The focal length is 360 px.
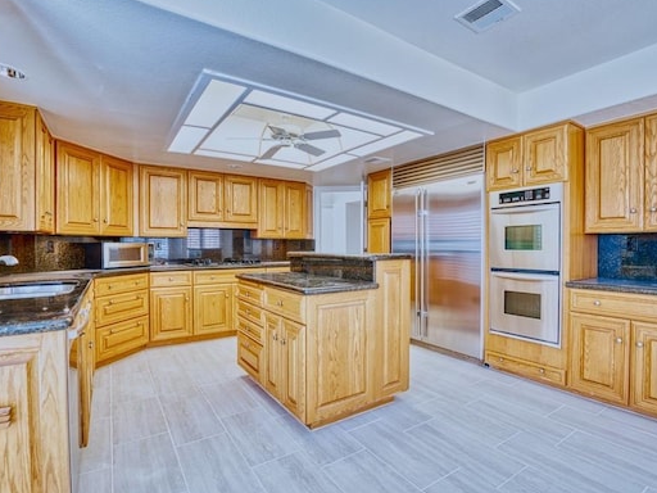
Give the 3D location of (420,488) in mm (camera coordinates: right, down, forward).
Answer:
(452, 1190, 1725)

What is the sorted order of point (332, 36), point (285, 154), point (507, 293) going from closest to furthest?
point (332, 36) → point (507, 293) → point (285, 154)

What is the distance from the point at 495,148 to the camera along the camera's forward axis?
3.34m

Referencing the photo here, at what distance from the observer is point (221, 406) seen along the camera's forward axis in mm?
2645

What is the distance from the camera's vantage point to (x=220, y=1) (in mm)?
1670

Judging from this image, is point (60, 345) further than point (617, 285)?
No

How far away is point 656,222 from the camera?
2.58 meters

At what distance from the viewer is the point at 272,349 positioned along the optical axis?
2595 mm

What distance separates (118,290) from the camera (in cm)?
368

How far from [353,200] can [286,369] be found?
21.2 feet

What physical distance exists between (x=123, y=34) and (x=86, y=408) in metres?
2.02

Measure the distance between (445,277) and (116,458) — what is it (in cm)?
317

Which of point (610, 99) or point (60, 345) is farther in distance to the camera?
point (610, 99)

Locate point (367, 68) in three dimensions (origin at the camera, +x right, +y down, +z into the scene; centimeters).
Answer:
(24, -106, 216)

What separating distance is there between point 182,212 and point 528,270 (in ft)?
12.9

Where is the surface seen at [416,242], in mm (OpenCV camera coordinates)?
(1027, -48, 4156)

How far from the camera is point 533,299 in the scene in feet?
10.00

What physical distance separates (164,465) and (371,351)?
1408mm

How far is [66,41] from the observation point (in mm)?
1800

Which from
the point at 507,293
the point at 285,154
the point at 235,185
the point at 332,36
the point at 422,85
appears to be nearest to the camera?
the point at 332,36

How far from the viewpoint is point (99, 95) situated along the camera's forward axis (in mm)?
2415

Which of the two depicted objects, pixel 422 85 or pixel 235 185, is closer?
pixel 422 85

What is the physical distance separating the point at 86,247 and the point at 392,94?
3.66 meters
